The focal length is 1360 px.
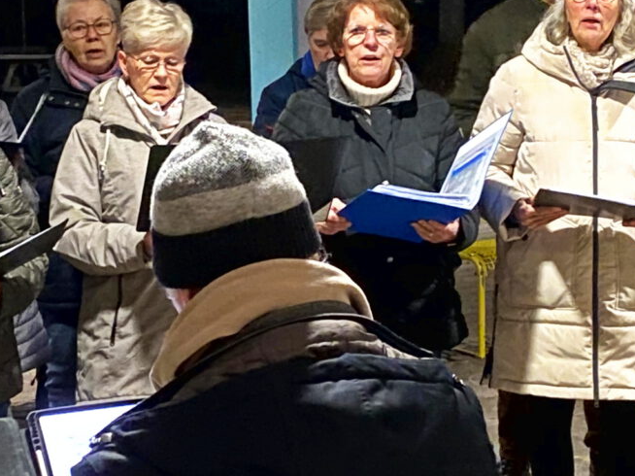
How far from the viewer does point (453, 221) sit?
333 centimetres

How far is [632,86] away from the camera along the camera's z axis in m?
3.40

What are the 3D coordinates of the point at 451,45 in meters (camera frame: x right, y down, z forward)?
(0.81, -1.16, 8.22)

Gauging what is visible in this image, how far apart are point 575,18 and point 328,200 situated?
2.74 ft

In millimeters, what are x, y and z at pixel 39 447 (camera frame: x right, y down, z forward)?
(-433, 326, 2111)

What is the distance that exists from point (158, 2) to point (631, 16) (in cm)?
123

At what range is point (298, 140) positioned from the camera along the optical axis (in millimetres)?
3239

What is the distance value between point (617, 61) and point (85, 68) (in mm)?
1557

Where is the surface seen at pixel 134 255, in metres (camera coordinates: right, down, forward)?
(-0.44, 0.04, 3.27)

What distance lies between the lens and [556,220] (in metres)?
3.46

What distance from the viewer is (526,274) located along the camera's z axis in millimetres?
3488

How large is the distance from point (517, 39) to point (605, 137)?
3.01 feet

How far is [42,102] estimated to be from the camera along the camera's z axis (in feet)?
13.2

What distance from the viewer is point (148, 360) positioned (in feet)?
11.1

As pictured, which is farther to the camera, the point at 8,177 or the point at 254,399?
the point at 8,177

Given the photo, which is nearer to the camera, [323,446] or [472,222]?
[323,446]

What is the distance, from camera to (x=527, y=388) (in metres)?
3.50

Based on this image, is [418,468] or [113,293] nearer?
[418,468]

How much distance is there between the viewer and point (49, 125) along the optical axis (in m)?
3.96

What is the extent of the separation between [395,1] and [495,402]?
223cm

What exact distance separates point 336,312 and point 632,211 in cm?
181
